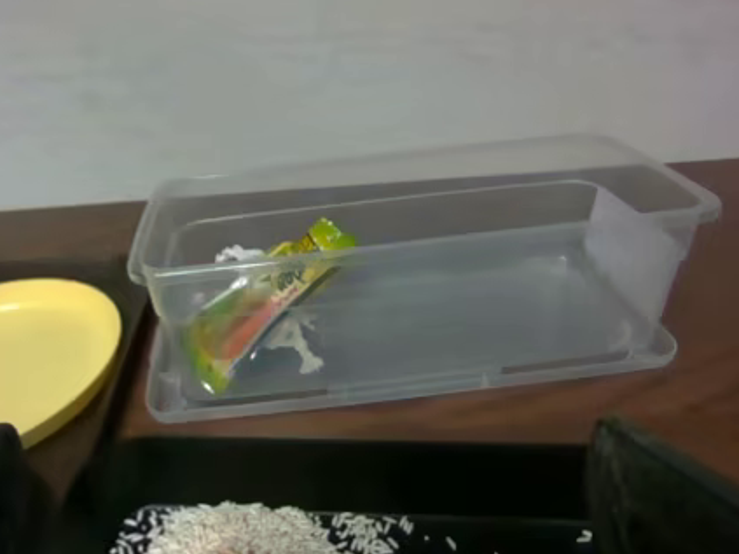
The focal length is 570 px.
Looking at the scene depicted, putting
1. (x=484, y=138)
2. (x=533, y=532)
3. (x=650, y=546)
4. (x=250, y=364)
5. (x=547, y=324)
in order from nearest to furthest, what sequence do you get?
(x=650, y=546), (x=533, y=532), (x=250, y=364), (x=547, y=324), (x=484, y=138)

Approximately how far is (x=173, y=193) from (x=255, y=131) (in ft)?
0.751

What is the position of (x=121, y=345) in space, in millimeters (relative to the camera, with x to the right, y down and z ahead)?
(-169, 46, 367)

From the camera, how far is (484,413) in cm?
33.3

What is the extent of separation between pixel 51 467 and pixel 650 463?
0.999 ft

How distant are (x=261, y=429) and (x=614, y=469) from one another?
25.4cm

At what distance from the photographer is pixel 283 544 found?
257 mm

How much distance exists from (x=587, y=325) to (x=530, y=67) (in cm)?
29.4

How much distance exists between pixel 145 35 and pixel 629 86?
1.558 ft

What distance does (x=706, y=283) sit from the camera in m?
0.446

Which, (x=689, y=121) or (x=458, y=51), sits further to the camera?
(x=689, y=121)

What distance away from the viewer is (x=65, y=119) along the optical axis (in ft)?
1.770

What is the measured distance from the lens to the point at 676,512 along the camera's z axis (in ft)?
0.252

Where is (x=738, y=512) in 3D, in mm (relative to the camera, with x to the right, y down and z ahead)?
(41, 27, 71)

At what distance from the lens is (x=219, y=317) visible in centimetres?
32.1

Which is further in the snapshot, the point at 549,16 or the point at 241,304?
the point at 549,16

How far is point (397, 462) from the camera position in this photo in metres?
0.264

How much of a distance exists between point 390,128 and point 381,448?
1.298 ft

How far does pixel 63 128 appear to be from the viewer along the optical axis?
544 mm

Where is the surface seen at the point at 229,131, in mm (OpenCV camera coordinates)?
(-144, -149, 566)

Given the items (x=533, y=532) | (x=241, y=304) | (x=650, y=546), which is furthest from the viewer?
(x=241, y=304)

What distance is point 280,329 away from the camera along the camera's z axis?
0.348 meters

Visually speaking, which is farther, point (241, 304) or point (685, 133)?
point (685, 133)
